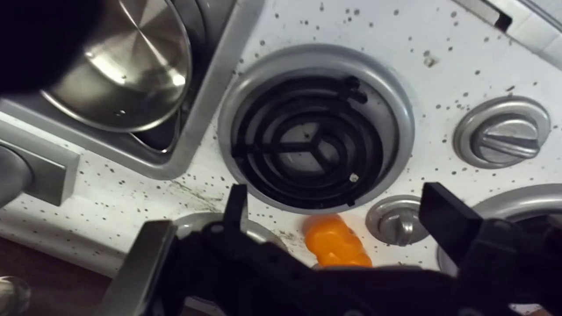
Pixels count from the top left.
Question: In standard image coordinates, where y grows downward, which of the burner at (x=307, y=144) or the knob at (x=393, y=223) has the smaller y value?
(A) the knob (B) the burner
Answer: B

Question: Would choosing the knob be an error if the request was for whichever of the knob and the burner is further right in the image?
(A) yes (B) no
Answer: B

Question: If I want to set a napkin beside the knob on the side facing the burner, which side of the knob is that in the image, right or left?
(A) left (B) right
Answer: A

